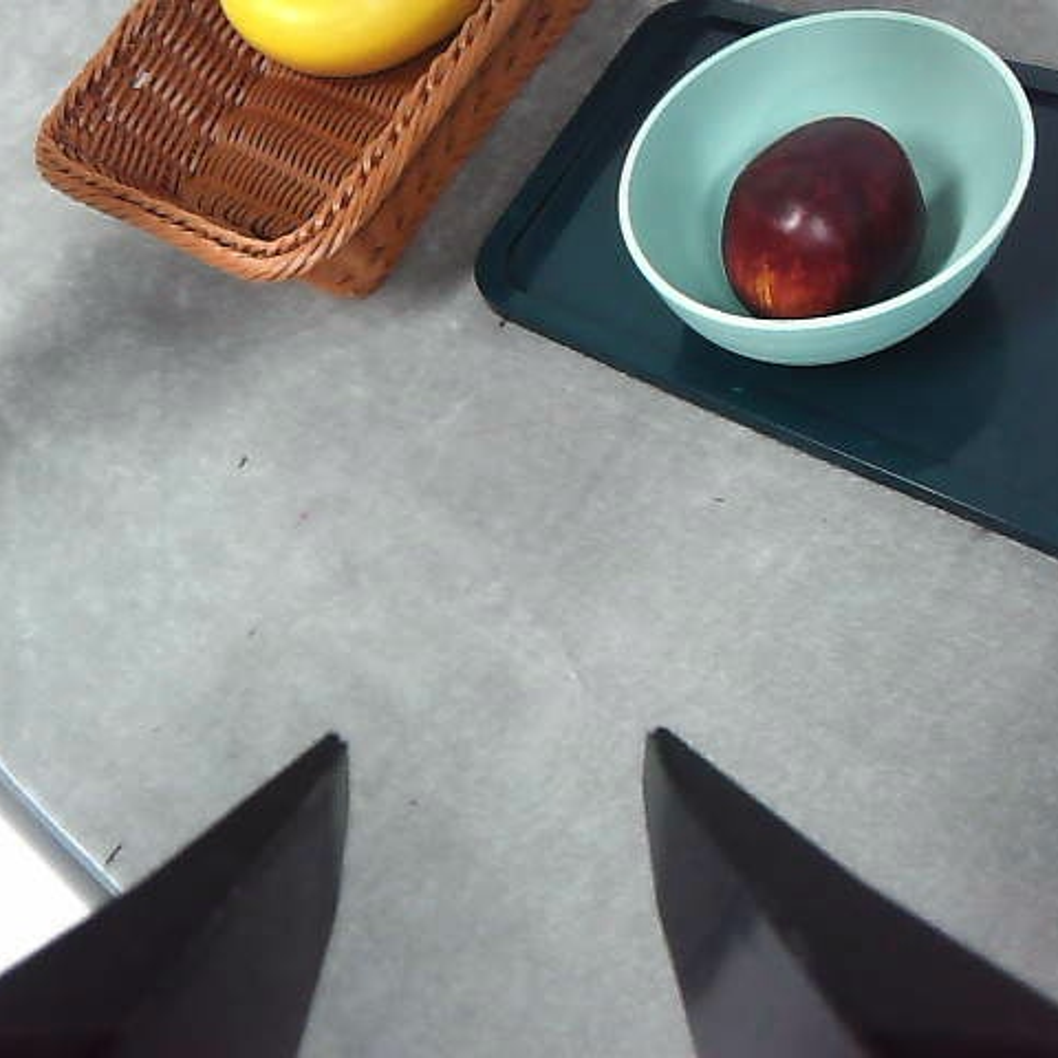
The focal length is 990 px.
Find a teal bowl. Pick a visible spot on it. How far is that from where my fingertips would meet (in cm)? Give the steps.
Where the fingertips would meet: at (499, 764), depth ≈ 12.3 cm
Teal bowl: at (911, 76), depth ≈ 32.4 cm
Ahead = object depth − fingertip depth = 32.4 − 12.3 = 20.1 cm
Right of the fingertips ≈ 13.5 cm
Down from the fingertips ≈ -17.6 cm
Total distance = √(ahead² + right² + down²) = √(20.1² + 13.5² + (-17.6)²) = 29.9 cm
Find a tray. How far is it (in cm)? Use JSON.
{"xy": [1026, 413], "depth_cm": 30.8}
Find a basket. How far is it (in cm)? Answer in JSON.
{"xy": [270, 170], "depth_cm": 46.5}
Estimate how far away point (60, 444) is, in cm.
45.5
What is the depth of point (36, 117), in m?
0.568
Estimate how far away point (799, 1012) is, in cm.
7.5
